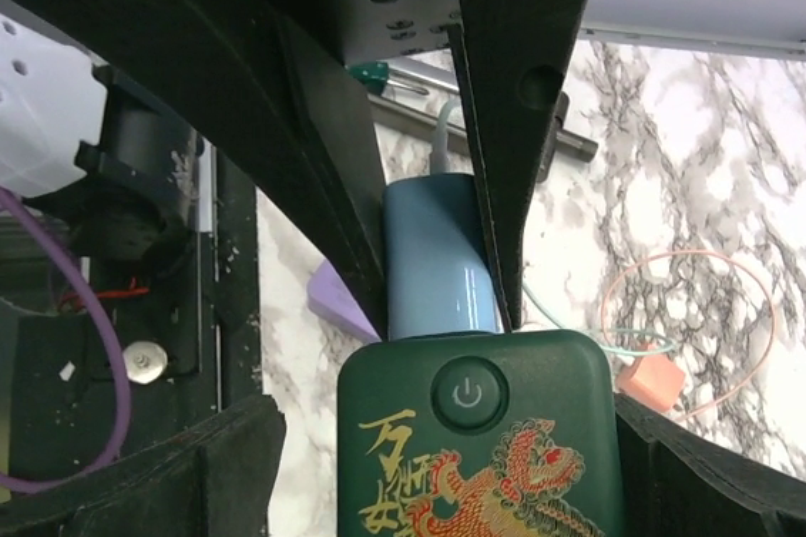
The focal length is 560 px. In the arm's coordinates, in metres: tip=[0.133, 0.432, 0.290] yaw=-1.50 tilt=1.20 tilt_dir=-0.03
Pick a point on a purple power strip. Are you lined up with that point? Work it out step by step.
Purple power strip: at (331, 301)
Where the gripper would land if it went straight down: (436, 405)
Offset right in the picture ≈ -0.026 m
Offset up in the picture ≈ 0.119 m
Picture right, in the arm's axes = (cos(yaw), sin(yaw)) = (cos(-1.50), sin(-1.50)) = (0.071, -0.997)
Picture up, in the arm's axes = (-sin(yaw), cos(yaw)) = (0.997, 0.071)
Move = offset right × picture right + offset up × picture up = -0.026 × (0.071, -0.997) + 0.119 × (0.997, 0.071) = (0.117, 0.034) m
Goal = tip + move = (0.133, 0.432) + (0.117, 0.034) = (0.250, 0.466) m
Distance to move = √(0.117² + 0.034²) = 0.122 m
Lined up (within 0.02 m)? 0.122 ≥ 0.02, so no
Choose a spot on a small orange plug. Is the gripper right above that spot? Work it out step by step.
Small orange plug: at (652, 379)
Where the gripper would land if it went straight down: (436, 405)
Offset right in the picture ≈ 0.232 m
Offset up in the picture ≈ 0.074 m
Picture right, in the arm's axes = (cos(yaw), sin(yaw)) = (cos(-1.50), sin(-1.50)) = (0.071, -0.997)
Picture up, in the arm's axes = (-sin(yaw), cos(yaw)) = (0.997, 0.071)
Move = offset right × picture right + offset up × picture up = 0.232 × (0.071, -0.997) + 0.074 × (0.997, 0.071) = (0.090, -0.226) m
Goal = tip + move = (0.133, 0.432) + (0.090, -0.226) = (0.223, 0.206) m
Distance to move = √(0.090² + (-0.226)²) = 0.243 m
Lined up (within 0.02 m)? 0.243 ≥ 0.02, so no
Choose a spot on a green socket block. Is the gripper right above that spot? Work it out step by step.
Green socket block: at (482, 493)
Where the gripper would land if it went straight down: (436, 405)
Offset right in the picture ≈ 0.000 m
Offset up in the picture ≈ -0.024 m
Picture right, in the arm's axes = (cos(yaw), sin(yaw)) = (cos(-1.50), sin(-1.50)) = (0.071, -0.997)
Picture up, in the arm's axes = (-sin(yaw), cos(yaw)) = (0.997, 0.071)
Move = offset right × picture right + offset up × picture up = 0.000 × (0.071, -0.997) + (-0.024) × (0.997, 0.071) = (-0.024, -0.002) m
Goal = tip + move = (0.133, 0.432) + (-0.024, -0.002) = (0.109, 0.430) m
Distance to move = √((-0.024)² + (-0.002)²) = 0.024 m
Lined up (within 0.02 m)? 0.024 ≥ 0.02, so no
